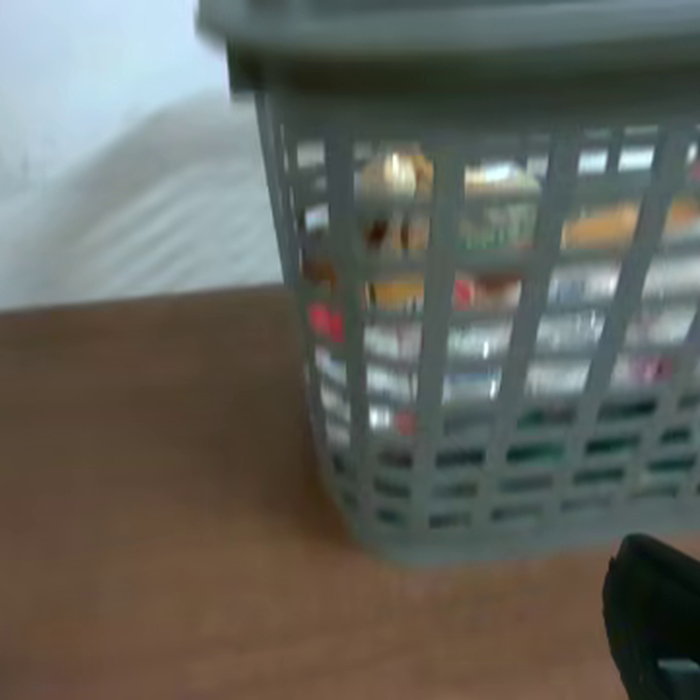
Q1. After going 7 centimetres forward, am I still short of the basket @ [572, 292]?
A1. Yes

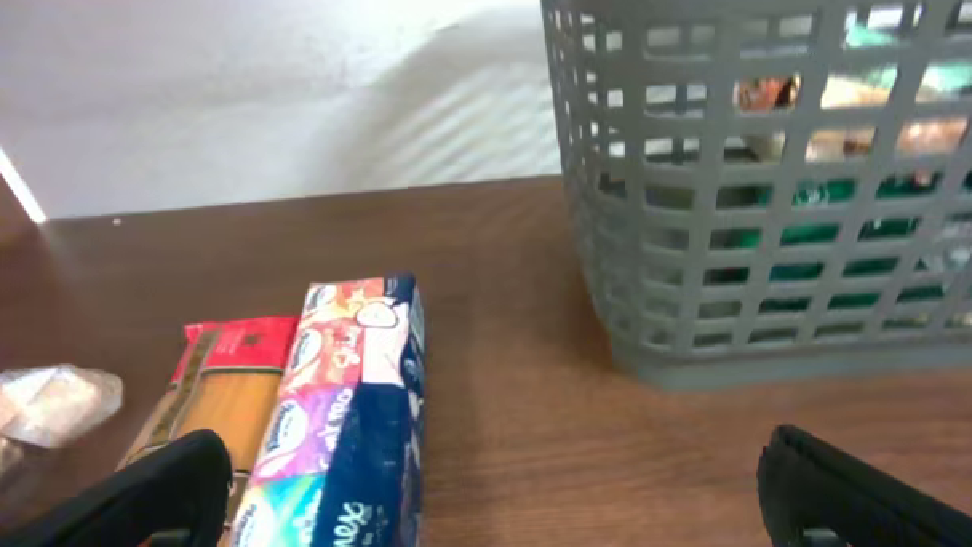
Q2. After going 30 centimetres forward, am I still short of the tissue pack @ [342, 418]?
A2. No

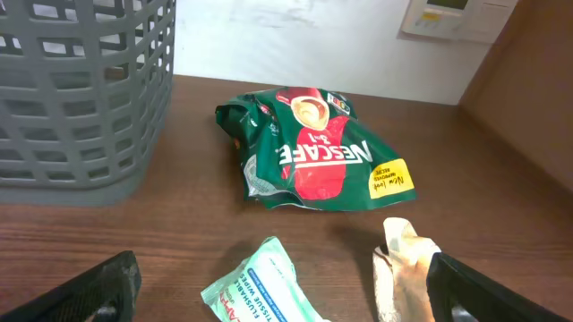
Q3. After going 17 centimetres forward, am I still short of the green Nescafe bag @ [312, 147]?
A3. Yes

